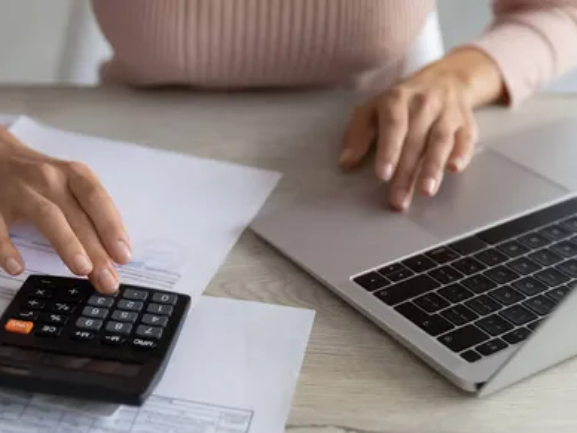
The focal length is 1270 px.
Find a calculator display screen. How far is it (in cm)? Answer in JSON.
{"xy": [66, 362], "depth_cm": 67.0}
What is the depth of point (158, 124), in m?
0.954
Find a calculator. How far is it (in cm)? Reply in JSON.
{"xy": [81, 341], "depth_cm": 68.5}
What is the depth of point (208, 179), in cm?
86.9
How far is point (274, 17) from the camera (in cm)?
103.6
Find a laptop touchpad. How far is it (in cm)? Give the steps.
Position in the image: (481, 197)
Opposite edges: (408, 216), (564, 188)
Size in the image = √((564 - 408)² + (216 - 188)²) = 158 px
Physical size ≈ 10.4 cm
Depth = focal length · physical size / size in the image = 1270 · 10.4 / 158 = 83.6 cm
